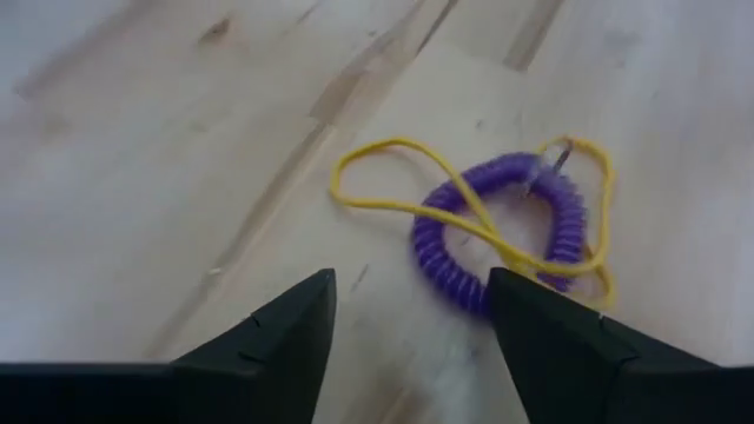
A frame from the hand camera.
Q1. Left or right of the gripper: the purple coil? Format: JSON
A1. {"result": "right"}

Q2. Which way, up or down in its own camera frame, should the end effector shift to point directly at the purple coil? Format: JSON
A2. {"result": "up"}

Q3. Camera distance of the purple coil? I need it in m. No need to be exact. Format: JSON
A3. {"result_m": 0.12}

